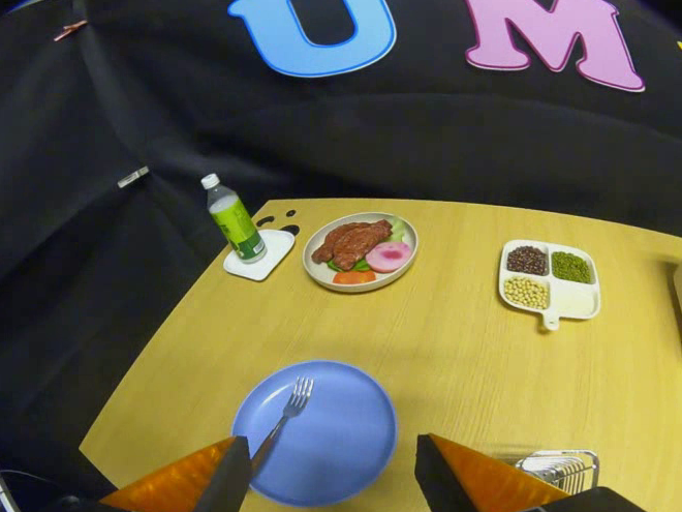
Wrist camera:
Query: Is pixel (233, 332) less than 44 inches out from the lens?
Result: Yes.
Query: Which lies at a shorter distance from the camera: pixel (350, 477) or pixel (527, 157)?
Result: Pixel (350, 477).
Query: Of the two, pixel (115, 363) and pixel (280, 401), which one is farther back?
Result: Pixel (115, 363).
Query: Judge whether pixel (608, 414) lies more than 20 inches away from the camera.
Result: No.
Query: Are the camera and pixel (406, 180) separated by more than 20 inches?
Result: Yes.
